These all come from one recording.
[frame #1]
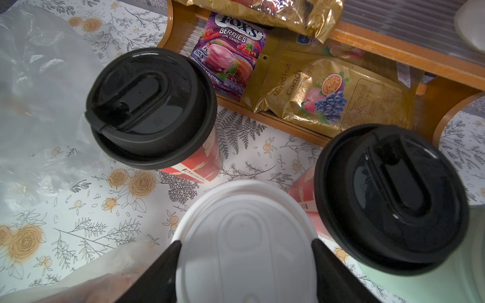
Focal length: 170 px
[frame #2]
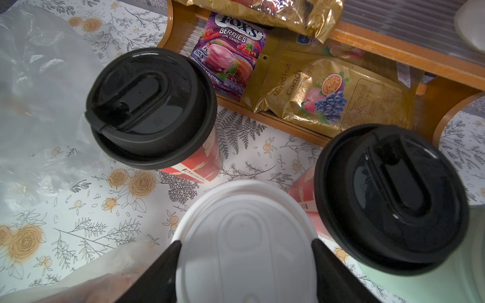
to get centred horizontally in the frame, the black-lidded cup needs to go right.
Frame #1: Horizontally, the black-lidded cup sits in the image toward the left.
